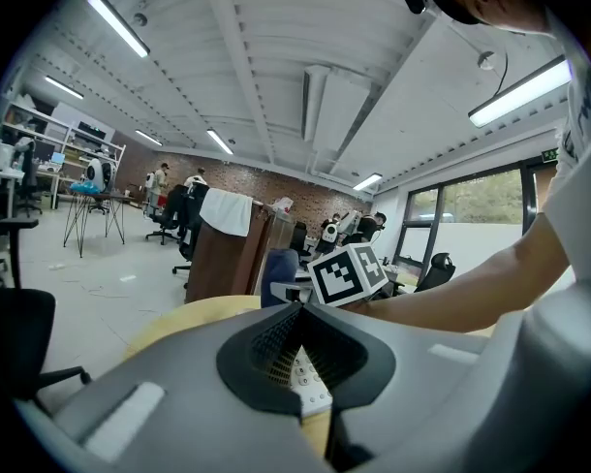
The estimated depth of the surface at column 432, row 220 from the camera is 215 cm.
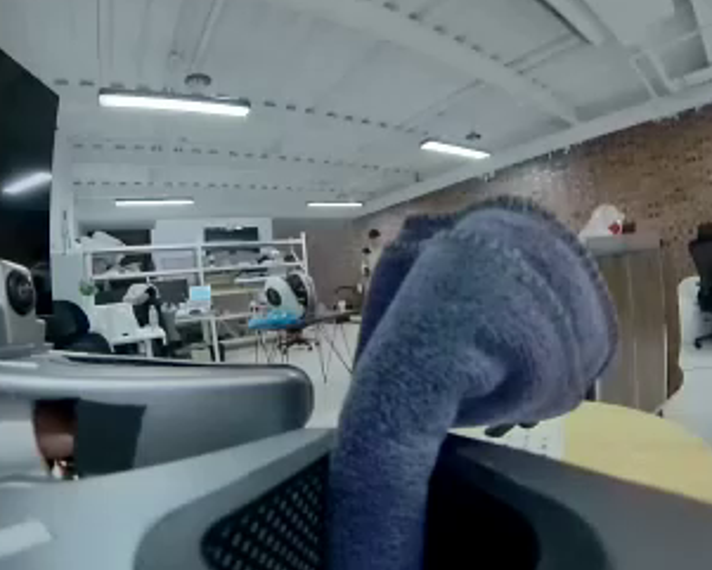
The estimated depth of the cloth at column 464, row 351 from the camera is 8 cm.
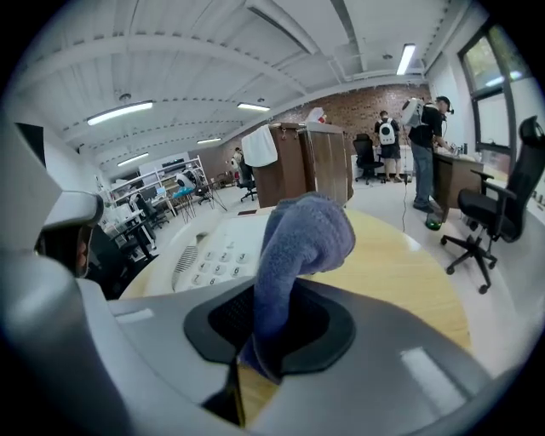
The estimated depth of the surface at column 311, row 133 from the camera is 84 cm.
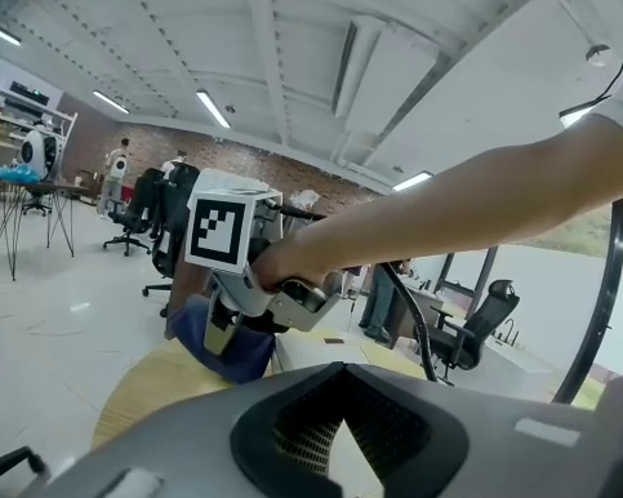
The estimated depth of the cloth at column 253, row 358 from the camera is 21 cm.
